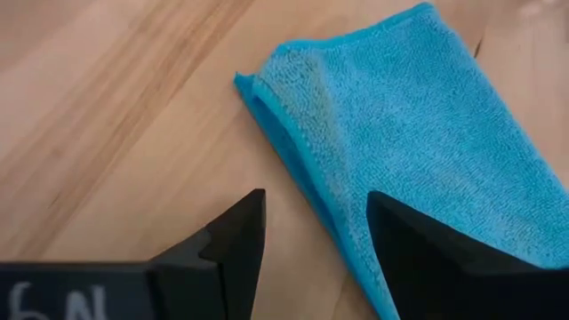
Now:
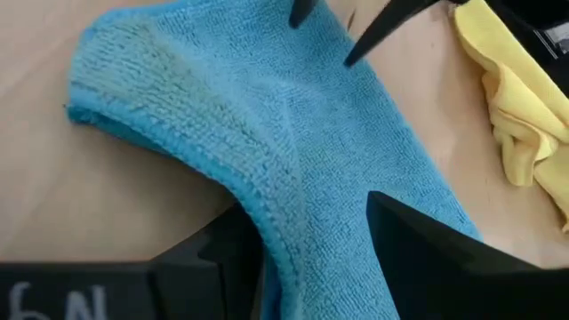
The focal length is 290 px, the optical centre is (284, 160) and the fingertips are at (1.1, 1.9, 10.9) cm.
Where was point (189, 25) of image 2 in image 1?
[342, 58]
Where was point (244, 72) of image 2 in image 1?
[380, 97]
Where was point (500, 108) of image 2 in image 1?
out of view
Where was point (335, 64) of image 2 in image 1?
[467, 94]
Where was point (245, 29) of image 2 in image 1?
[385, 61]
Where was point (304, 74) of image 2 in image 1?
[435, 101]
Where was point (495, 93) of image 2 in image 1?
out of view
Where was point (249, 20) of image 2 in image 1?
[389, 54]
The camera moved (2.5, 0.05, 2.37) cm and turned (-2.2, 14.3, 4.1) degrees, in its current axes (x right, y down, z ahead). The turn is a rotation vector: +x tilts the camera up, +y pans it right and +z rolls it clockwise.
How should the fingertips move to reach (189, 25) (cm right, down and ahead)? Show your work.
Match in image 1: (342, 58)
Lens distortion: small
Without the rotation = (342, 58) rotated by (2.2, -14.3, -4.1) degrees = (261, 46)
Disparity in x = 261 - 189 = 72 px
Pixels from centre = 261 - 284 = -23 px
Depth = (focal length * move right - pixels from centre * move ahead) / disparity = (290 * 2.5 - (-23) * 2.37) / 72 = (725 - (-54.51)) / 72 = 779.51 / 72 = 10.8 cm
Right of the camera = (x - centre x) * depth / focal length = (189 - 284) * 10.8 / 290 = -3.5 cm
Down from the camera = (y - centre y) * depth / focal length = (25 - 160) * 10.8 / 290 = -5.0 cm
Offset = (right, down, depth) - fingertips = (-3.5, -5.0, 10.8) - (1.1, 1.9, 10.9) = (-4.6, -6.9, -0.1) cm
Between the fingers? no
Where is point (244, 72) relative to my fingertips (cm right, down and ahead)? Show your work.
Match in image 1: (380, 97)
Lens distortion: small
Without the rotation = (380, 97) rotated by (2.2, -14.3, -4.1) degrees = (300, 84)
Disparity in x = 300 - 244 = 56 px
Pixels from centre = 300 - 284 = 16 px
Depth = (focal length * move right - pixels from centre * move ahead) / disparity = (290 * 2.5 - 16 * 2.37) / 56 = (725 - 37.92) / 56 = 687.08 / 56 = 12.3 cm
Right of the camera = (x - centre x) * depth / focal length = (244 - 284) * 12.3 / 290 = -1.7 cm
Down from the camera = (y - centre y) * depth / focal length = (72 - 160) * 12.3 / 290 = -3.7 cm
Offset = (right, down, depth) - fingertips = (-1.7, -3.7, 12.3) - (1.1, 1.9, 10.9) = (-2.8, -5.6, 1.4) cm
Between the fingers? no
